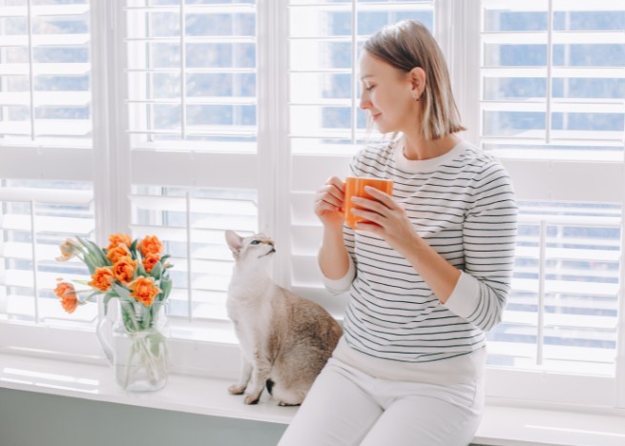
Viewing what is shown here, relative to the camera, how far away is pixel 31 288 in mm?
2310

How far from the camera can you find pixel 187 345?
221 centimetres

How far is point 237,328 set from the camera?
2.00 metres

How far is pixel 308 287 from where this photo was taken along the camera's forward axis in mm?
2091

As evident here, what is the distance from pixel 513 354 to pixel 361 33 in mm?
819

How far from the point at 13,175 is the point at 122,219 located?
13.5 inches

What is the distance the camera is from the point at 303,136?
6.65 feet

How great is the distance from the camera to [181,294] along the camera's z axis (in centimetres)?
218

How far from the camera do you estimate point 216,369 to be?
2196mm

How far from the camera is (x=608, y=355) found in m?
1.90

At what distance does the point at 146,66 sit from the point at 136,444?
97 centimetres

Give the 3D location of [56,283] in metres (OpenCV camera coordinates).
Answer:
(-0.69, 0.16, 2.31)

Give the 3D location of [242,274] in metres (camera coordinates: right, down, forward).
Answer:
(-0.16, 0.12, 2.01)

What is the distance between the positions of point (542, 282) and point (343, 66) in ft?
2.25

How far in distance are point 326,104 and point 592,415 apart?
3.07ft

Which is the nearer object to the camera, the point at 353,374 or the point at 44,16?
the point at 353,374

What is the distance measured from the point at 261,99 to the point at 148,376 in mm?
736

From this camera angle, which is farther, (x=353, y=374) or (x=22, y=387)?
(x=22, y=387)

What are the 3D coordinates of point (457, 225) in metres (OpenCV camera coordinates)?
(0.29, 0.00, 1.72)

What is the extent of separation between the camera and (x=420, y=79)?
1.73 m

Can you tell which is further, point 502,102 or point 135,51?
point 135,51
